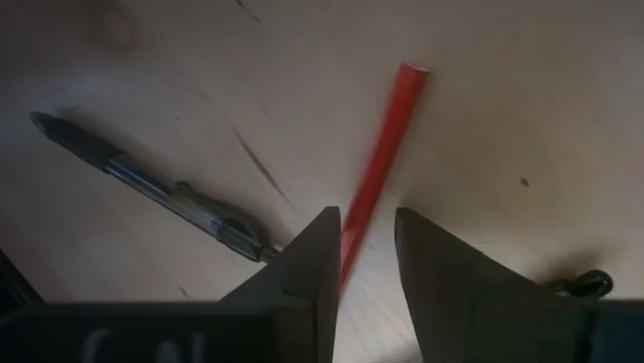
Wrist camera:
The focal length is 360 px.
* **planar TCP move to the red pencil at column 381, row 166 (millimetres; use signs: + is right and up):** 1, 18
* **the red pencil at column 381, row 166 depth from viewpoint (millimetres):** 104
